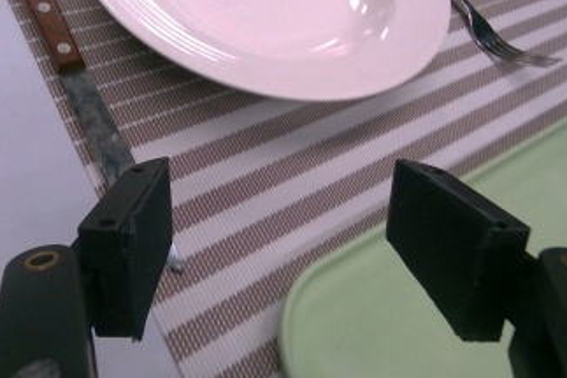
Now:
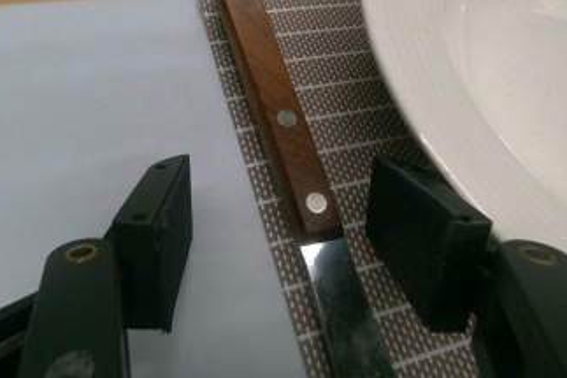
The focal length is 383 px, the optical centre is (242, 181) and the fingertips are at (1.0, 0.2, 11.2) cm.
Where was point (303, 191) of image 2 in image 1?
[54, 42]
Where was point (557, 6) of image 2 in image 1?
out of view
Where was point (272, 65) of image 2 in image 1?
out of view
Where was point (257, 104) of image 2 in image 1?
[27, 4]
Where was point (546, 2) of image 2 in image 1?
out of view
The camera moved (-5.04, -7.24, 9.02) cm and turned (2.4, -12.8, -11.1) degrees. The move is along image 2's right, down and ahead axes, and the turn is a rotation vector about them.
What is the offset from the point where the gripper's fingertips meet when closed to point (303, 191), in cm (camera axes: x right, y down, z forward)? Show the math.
Match in image 1: (54, 42)
Lens distortion: small
Corrected for the turn = (54, 42) rotated by (-2.4, 12.8, 11.1) degrees = (178, 46)
Parallax in y = 46 - 191 = -145 px
Pixels from centre = 46 - 181 = -135 px
Depth = (focal length × move down - pixels from centre × move ahead) / parallax = (383 × (-7.24) - (-135) × 9.02) / (-145) = (-2772.92 - (-1217.7)) / (-145) = -1555.22 / (-145) = 10.7 cm
Right of the camera = (x - centre x) × depth / focal length = (303 - 242) × 10.7 / 383 = 1.7 cm
Down from the camera = (y - centre y) × depth / focal length = (191 - 181) × 10.7 / 383 = 0.3 cm
From the fingertips = (right, down, depth) - fingertips = (1.7, 0.3, 10.7) - (1.0, 0.2, 11.2) = (0.7, 0.1, -0.5) cm
Between the fingers? yes
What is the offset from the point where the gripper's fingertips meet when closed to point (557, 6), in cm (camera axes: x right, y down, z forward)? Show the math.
Match in image 1: out of view, so can't triangulate
Depth by eye ≈ 15.5 cm
Right of the camera ≈ 12.9 cm
Down from the camera ≈ -7.2 cm
From the fingertips = (right, down, depth) - fingertips = (12.9, -7.2, 15.5) - (1.0, 0.2, 11.2) = (11.9, -7.4, 4.3) cm
Between the fingers? no
